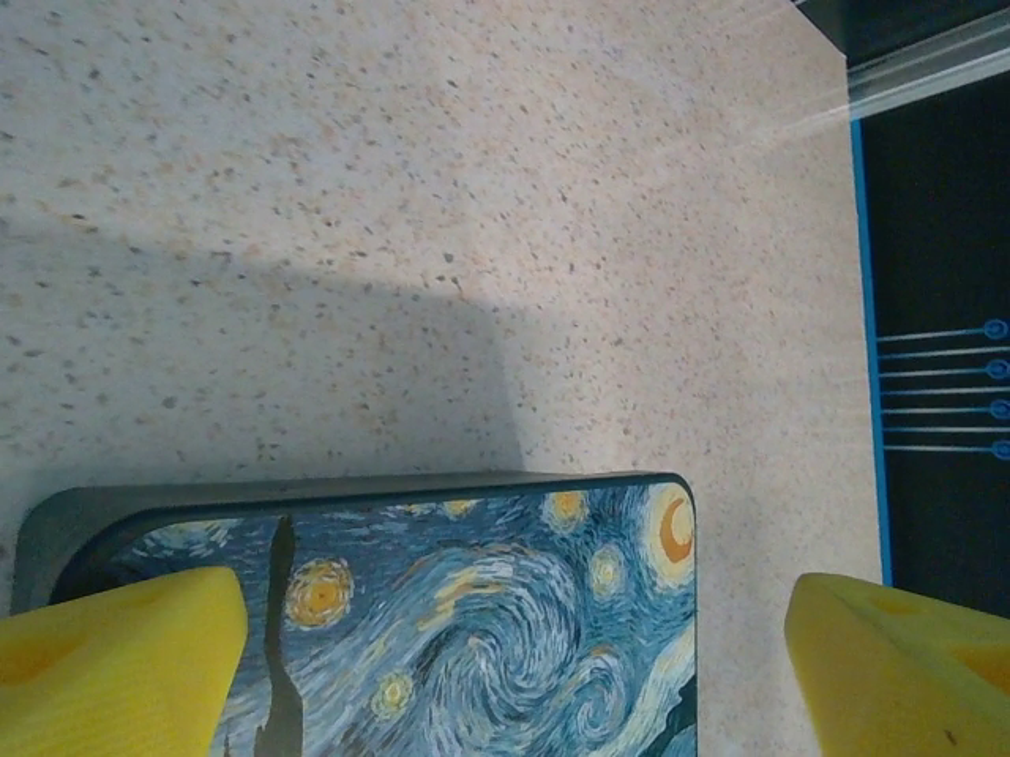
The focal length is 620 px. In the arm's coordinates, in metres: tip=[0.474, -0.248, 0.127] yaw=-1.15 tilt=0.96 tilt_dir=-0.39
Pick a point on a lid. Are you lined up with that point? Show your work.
Lid: at (475, 633)
Spot straight below the gripper: (379, 570)
Gap right in the image ≈ 0.025 m
Gap up in the image ≈ -0.017 m
Image right, in the arm's axes = (cos(yaw), sin(yaw)) = (cos(-1.15), sin(-1.15)) = (0.408, -0.913)
Image up, in the arm's axes = (-sin(yaw), cos(yaw)) = (0.913, 0.408)
Move = gap right × image right + gap up × image up = 0.025 × (0.408, -0.913) + (-0.017) × (0.913, 0.408) = (-0.005, -0.030) m
Goal = tip + move = (0.474, -0.248) + (-0.005, -0.030) = (0.469, -0.278) m
Distance to move = √((-0.005)² + (-0.030)²) = 0.030 m
Lined up (within 0.02 m)? 0.030 ≥ 0.02, so no
